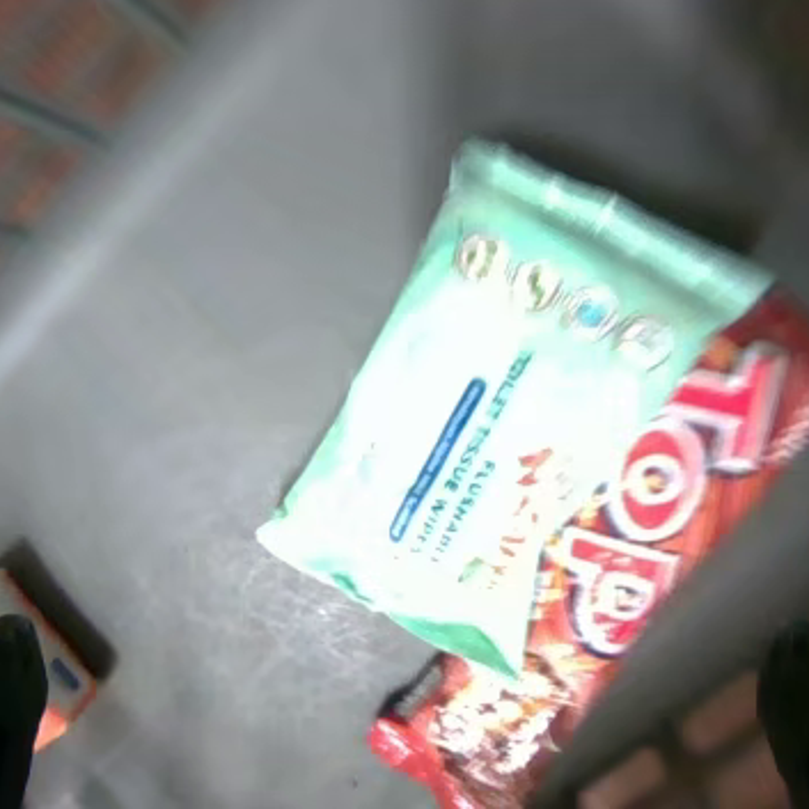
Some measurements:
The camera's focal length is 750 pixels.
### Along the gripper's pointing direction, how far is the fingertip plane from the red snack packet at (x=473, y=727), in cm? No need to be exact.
Roughly 8 cm

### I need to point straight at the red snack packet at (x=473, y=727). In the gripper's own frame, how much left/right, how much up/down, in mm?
24 mm right, then 112 mm down

